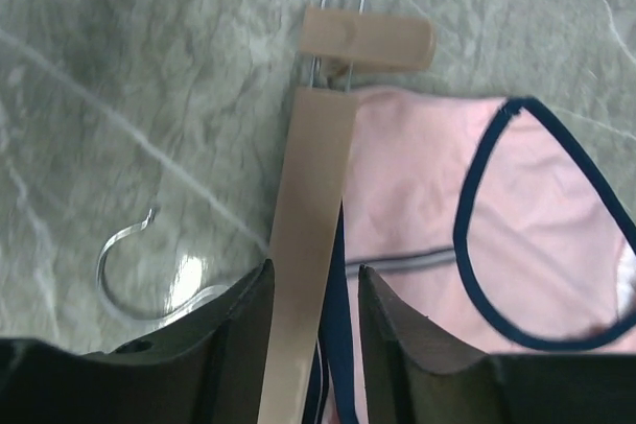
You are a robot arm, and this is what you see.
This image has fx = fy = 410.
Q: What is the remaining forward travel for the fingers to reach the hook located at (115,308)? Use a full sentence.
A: Projected onto the approach axis, the distance from the fingertips to the hook located at (115,308) comes to 0.7cm.
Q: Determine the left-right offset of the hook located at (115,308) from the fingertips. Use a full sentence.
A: The side offset from the fingertips to the hook located at (115,308) works out to 9.5cm to the left.
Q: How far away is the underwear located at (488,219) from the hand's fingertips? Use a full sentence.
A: From the end effector fingertips to the underwear located at (488,219) it is 11.2cm.
